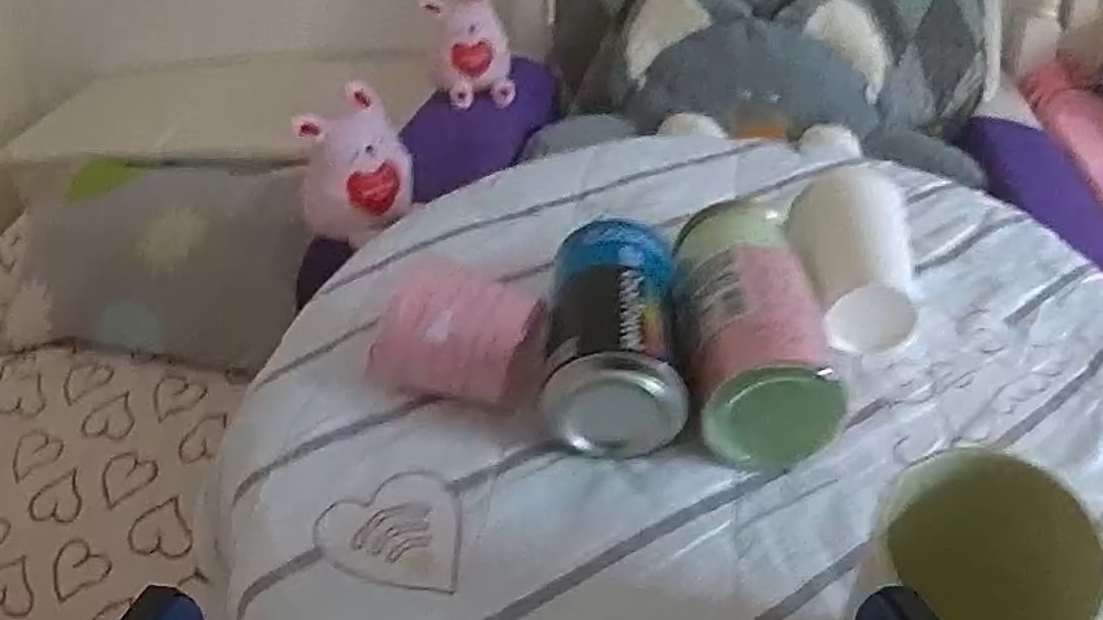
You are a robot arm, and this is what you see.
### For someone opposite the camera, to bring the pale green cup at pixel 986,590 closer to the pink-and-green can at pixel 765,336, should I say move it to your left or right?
right

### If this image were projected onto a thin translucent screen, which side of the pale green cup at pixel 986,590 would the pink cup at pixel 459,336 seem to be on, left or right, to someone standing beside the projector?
left

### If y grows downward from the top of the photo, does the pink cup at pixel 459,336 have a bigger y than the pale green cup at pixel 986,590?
no

